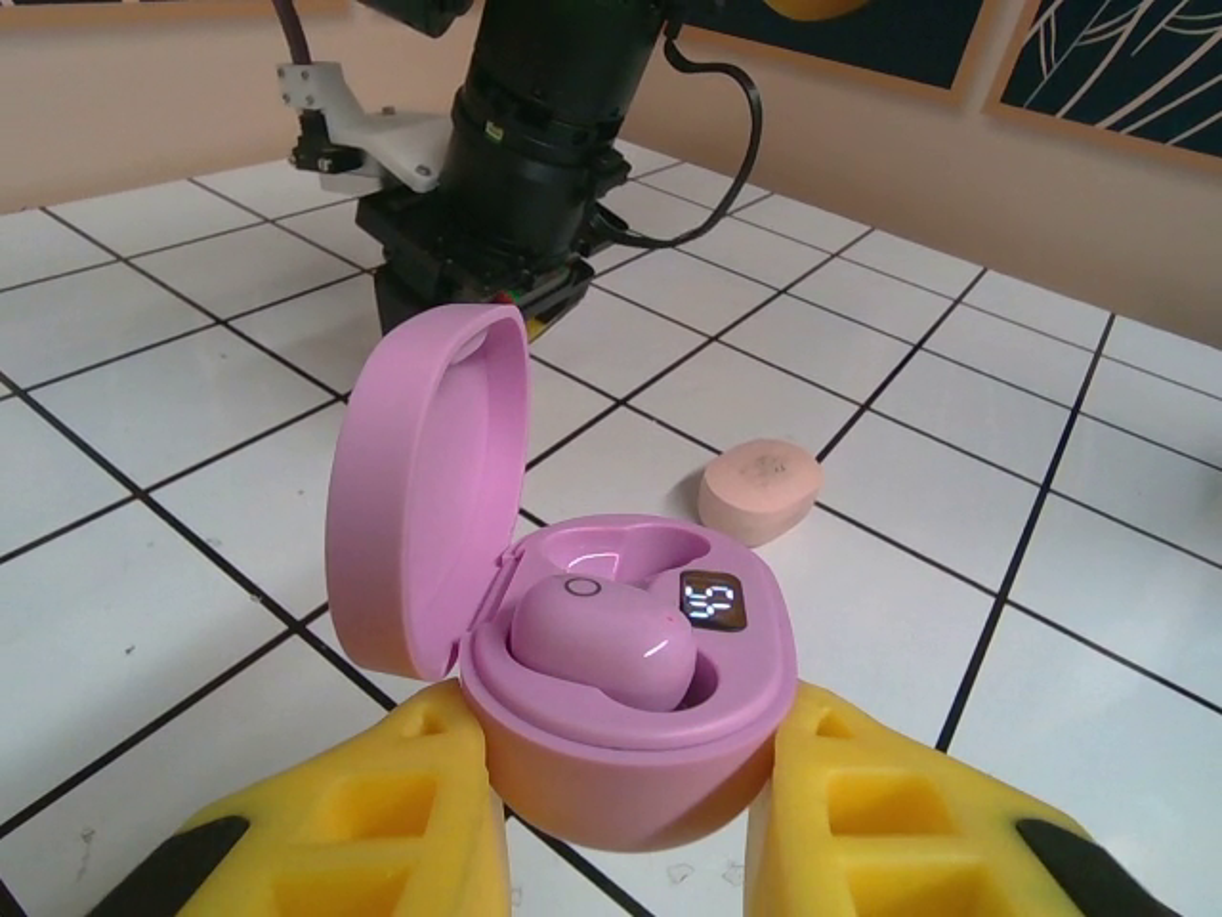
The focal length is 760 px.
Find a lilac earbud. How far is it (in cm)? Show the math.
Position in the image: (604, 635)
Edges: (520, 604), (693, 669)
Apparent size = √((693 - 520)² + (669 - 604)²) = 185 px
Real size ≈ 2.0 cm
Distance = focal length × real size / apparent size = 760 × 2.0 / 185 = 8.2 cm
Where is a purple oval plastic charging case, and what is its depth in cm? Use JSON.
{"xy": [426, 574], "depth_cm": 9.5}
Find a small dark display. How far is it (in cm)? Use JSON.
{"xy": [711, 597], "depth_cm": 9.9}
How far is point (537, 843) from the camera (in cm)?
21.7
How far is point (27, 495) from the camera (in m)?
0.294
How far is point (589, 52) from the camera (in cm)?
22.9
